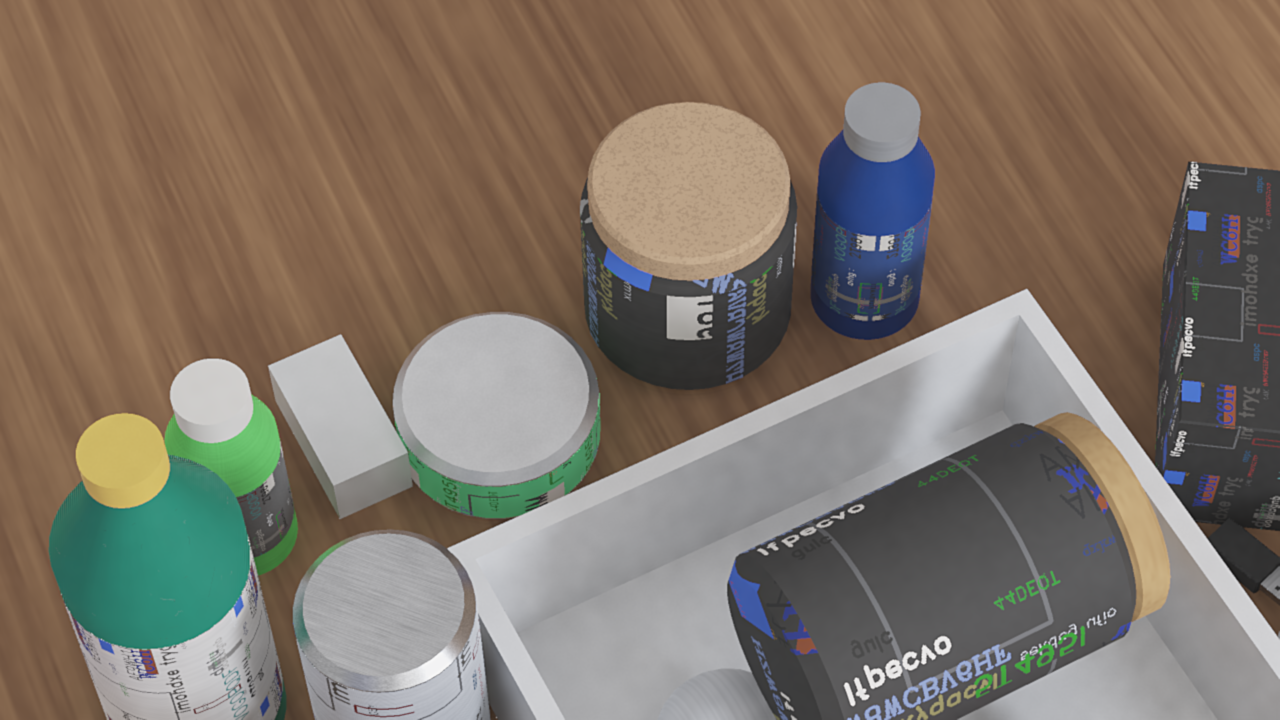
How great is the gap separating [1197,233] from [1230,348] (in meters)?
0.057

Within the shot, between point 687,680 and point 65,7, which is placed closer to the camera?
point 687,680

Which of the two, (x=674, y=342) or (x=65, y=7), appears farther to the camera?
(x=65, y=7)

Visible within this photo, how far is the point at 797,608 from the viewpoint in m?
1.020

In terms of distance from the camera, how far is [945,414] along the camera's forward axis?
47.29 inches

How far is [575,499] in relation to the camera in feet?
3.670

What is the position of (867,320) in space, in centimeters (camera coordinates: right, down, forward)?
(9.7, -1.7, 123.5)

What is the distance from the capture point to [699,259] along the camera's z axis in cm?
115.6

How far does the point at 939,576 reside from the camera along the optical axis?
1027mm

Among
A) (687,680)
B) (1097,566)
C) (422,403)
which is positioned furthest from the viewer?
(422,403)

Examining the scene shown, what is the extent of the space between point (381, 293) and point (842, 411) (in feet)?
0.744

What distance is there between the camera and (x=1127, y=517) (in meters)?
1.047

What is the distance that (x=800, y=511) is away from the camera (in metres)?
1.198

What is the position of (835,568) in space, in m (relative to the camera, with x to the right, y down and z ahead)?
(0.069, 0.074, 1.029)

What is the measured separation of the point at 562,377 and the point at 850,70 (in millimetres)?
231

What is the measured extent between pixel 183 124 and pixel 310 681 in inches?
13.98

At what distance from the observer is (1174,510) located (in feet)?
3.652
